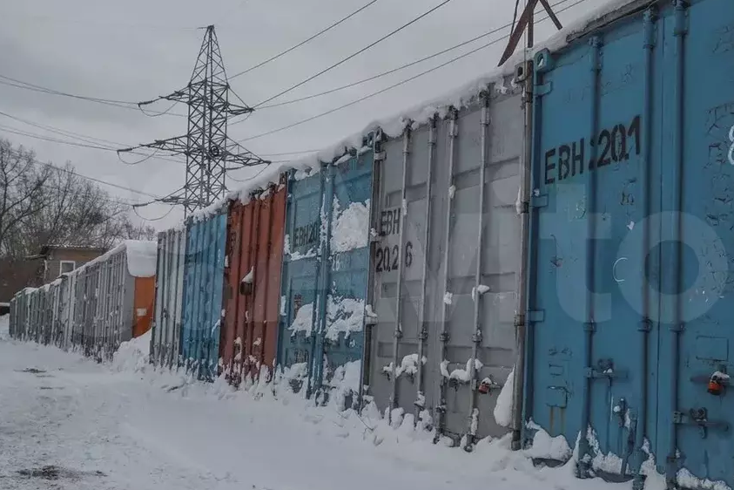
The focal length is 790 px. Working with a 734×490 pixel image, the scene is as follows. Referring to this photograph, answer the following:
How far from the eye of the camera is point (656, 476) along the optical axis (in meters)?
5.03

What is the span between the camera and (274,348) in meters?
11.3

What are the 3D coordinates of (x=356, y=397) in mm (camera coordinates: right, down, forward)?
(-117, 1718, 8924)

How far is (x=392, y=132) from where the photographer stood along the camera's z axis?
8.82m

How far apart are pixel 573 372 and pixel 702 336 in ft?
4.14

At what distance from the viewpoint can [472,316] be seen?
7.08 m

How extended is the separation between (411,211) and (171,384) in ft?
27.4

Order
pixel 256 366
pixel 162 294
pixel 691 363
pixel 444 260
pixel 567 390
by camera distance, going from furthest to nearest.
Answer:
1. pixel 162 294
2. pixel 256 366
3. pixel 444 260
4. pixel 567 390
5. pixel 691 363

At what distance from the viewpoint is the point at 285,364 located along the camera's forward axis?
11.0 meters

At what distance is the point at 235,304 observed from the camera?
43.4ft

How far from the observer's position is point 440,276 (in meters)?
7.64

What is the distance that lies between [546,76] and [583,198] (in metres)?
1.22

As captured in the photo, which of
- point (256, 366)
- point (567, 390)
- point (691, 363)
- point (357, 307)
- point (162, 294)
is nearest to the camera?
point (691, 363)

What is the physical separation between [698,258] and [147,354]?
15980 millimetres

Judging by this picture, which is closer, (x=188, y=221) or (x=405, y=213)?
(x=405, y=213)

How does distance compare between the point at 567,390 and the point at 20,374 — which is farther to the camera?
the point at 20,374

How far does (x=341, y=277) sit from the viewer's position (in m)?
9.68

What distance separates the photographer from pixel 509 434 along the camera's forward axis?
6445 mm

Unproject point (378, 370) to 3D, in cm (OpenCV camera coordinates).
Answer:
(12, 137, 859)

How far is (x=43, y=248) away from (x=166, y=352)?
55012 millimetres

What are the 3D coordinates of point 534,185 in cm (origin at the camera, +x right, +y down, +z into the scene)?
(139, -50, 656)

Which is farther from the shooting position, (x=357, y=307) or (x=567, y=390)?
(x=357, y=307)

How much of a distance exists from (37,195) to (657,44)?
68.4m
